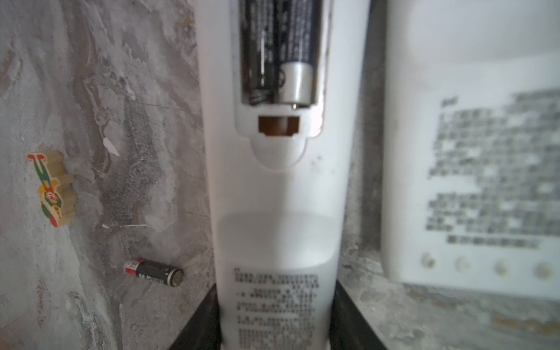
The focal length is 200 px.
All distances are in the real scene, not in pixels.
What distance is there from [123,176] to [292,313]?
0.123m

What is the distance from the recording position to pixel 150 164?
0.370 ft

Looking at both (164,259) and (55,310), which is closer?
(164,259)

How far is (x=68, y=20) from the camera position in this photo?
0.102 metres

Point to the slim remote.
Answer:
(277, 187)

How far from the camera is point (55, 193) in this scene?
5.45 inches

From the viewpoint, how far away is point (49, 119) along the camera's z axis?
131mm

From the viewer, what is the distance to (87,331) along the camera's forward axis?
0.704 feet

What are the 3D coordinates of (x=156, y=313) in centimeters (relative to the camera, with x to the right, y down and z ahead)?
(-9.4, 10.0, 15.7)

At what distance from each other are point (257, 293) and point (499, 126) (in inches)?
3.13

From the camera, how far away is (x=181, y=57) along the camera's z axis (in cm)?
8.8

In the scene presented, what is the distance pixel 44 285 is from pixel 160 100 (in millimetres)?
272

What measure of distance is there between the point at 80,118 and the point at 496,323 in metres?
0.229

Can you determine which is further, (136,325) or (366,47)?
(136,325)

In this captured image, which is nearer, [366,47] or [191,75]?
[366,47]

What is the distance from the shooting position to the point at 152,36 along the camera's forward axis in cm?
9.0

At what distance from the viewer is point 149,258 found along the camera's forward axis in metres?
0.139

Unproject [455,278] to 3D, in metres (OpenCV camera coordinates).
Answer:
(0.056, 0.028, 0.061)
